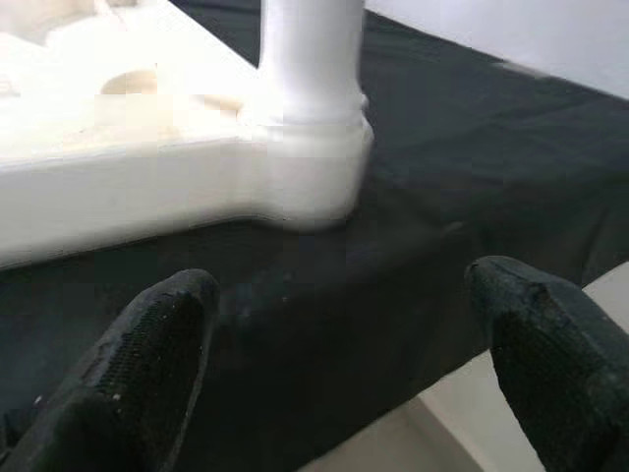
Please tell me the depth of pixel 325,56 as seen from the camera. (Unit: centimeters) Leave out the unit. 16.6
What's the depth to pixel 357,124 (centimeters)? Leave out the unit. 18.0
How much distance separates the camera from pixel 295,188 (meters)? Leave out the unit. 0.184
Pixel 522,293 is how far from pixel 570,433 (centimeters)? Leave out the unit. 2.5
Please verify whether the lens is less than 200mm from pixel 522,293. Yes.
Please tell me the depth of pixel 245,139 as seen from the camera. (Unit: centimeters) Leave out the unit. 16.9
